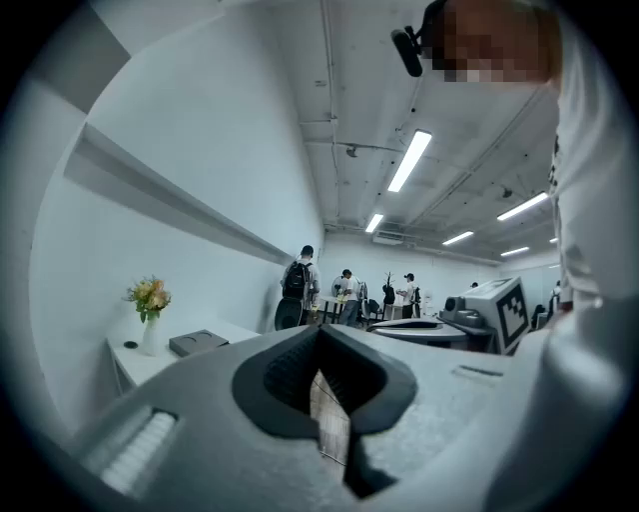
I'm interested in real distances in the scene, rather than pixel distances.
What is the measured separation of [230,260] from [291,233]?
0.982m

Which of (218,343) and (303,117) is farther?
(303,117)

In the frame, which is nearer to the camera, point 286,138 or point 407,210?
point 286,138

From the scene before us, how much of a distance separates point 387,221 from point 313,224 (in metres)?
2.580

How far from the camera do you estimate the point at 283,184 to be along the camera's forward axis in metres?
1.514

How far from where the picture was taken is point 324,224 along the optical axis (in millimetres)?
4744

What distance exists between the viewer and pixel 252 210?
3.520 feet

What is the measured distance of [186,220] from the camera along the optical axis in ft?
2.249

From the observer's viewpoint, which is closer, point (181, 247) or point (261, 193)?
point (181, 247)

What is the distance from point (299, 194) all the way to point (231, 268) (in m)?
1.401

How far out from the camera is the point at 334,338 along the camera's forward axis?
0.087m

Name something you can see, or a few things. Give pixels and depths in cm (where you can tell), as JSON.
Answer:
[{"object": "box", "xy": [198, 342], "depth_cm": 54.8}, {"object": "flower vase", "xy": [150, 303]}]

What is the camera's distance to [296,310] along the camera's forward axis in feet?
5.476

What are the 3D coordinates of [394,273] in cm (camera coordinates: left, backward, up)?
(-250.2, -465.3, -64.7)

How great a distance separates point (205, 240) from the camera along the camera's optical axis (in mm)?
850

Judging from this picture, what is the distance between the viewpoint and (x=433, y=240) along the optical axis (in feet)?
14.338

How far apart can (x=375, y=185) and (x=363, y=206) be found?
86.8cm

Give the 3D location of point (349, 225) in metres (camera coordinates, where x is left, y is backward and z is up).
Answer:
(-0.982, -4.688, 0.903)
